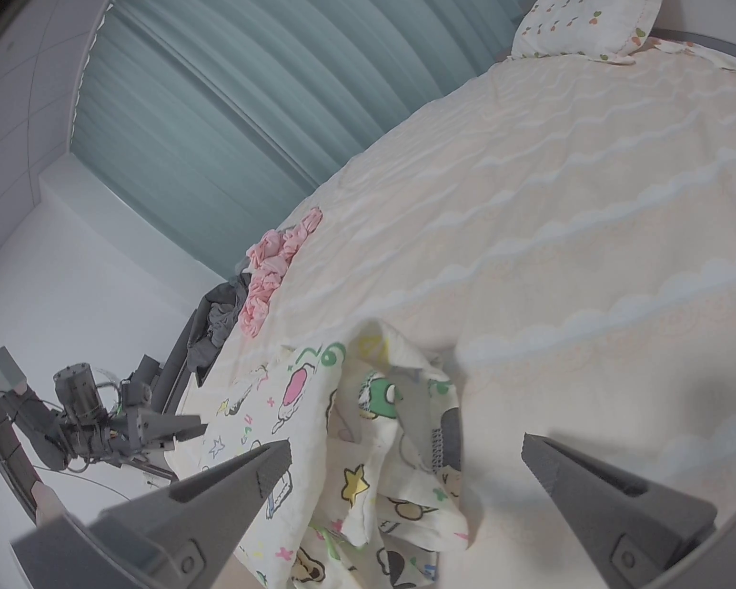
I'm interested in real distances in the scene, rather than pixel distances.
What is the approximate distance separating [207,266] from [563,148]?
2.899 meters

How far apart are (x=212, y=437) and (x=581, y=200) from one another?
38.7cm

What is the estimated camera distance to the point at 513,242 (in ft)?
0.546

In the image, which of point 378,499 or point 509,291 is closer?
point 378,499

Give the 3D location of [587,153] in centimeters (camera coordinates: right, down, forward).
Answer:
(19.5, -13.8, 15.7)

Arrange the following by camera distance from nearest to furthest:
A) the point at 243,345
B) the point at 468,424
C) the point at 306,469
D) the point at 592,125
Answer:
the point at 306,469, the point at 468,424, the point at 592,125, the point at 243,345

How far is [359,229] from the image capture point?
40.1 cm

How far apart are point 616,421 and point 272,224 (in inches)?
83.19

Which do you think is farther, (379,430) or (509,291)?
(509,291)

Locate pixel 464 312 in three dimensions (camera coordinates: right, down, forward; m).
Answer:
(0.067, 0.012, 0.162)

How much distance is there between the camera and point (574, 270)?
0.390 ft

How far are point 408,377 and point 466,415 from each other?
0.130 ft

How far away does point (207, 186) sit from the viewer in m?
1.702

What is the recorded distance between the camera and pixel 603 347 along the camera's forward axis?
0.279 feet

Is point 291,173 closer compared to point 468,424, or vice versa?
point 468,424

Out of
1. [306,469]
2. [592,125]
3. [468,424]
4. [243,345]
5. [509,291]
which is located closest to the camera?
[306,469]

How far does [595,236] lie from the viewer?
0.387 feet

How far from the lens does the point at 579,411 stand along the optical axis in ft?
0.257

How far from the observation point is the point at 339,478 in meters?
0.099

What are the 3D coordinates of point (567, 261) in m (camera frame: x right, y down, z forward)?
(0.124, -0.024, 0.126)

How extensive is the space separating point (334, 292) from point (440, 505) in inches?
10.71

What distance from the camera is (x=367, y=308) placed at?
25.2cm

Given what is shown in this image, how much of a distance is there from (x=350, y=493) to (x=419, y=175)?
404 mm
